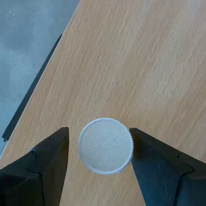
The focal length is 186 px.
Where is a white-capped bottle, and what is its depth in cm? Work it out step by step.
Location: (105, 145)
Edge pixels: (105, 118), (105, 174)
Size in pixels = 174 - 118 = 56 px
Actual size ≈ 2.4 cm
Depth = focal length * actual size / size in pixels = 186 * 2.4 / 56 = 8.0 cm
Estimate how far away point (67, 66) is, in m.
0.161
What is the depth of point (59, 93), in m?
0.158
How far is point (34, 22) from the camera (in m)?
1.025
